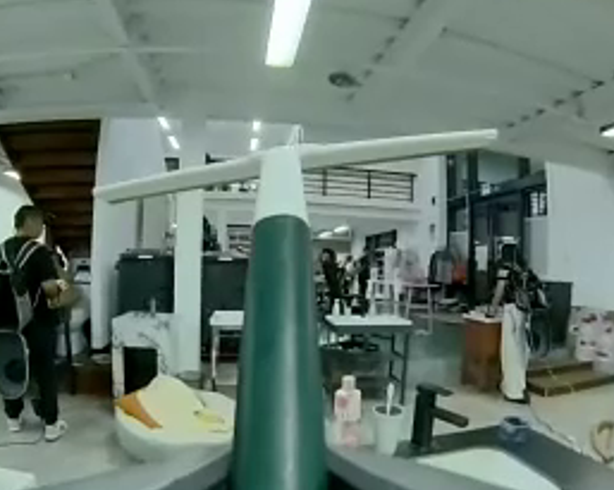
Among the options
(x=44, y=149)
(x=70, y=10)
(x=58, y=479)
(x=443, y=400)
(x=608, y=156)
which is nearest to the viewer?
(x=58, y=479)

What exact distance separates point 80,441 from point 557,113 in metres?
5.06

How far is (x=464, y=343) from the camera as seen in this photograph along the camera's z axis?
3808 millimetres

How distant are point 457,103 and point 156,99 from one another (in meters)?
2.95

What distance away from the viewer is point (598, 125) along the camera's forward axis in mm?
3073

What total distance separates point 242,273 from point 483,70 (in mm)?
2884

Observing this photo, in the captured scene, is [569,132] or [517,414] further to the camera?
[569,132]

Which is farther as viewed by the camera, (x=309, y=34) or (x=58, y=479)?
(x=309, y=34)

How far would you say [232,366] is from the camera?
3337 millimetres

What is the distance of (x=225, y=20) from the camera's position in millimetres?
2289

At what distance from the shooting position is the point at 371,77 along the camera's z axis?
295.6 centimetres

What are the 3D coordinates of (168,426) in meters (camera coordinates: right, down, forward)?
(-0.851, 1.129, 1.988)

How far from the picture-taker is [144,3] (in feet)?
6.60

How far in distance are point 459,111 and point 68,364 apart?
4680mm

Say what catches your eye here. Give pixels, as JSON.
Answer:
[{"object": "green handle", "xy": [275, 433]}]

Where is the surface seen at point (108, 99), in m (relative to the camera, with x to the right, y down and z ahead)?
(-1.881, -1.424, 3.054)

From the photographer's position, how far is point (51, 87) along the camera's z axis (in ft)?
9.44

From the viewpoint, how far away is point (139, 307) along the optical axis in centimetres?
324.6
